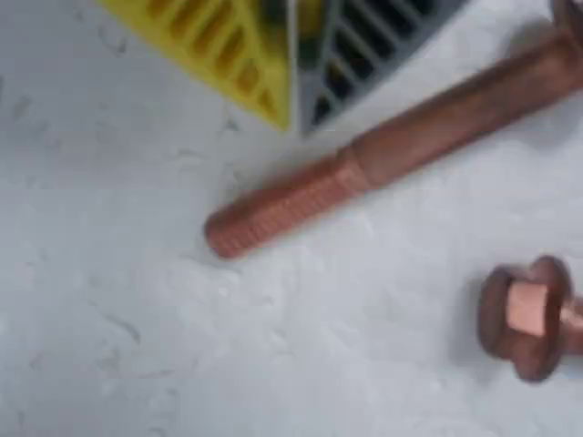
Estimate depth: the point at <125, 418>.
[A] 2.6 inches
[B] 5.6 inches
[B]
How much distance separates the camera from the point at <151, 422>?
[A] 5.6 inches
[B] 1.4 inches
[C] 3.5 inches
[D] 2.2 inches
[A]
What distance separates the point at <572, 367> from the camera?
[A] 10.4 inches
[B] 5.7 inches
[B]
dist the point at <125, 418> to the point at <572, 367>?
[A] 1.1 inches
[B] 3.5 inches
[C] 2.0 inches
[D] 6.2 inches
[D]
